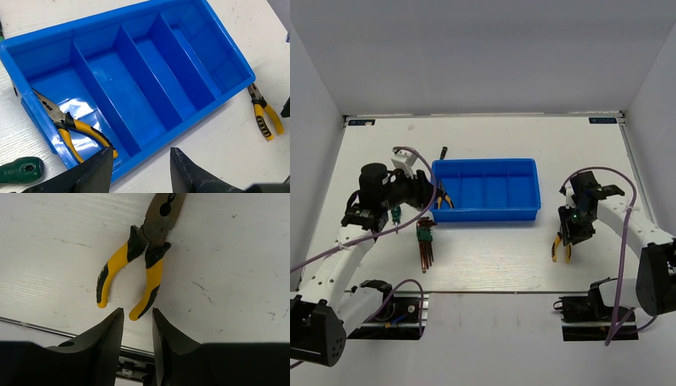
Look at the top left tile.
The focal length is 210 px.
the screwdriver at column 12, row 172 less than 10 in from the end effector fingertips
yes
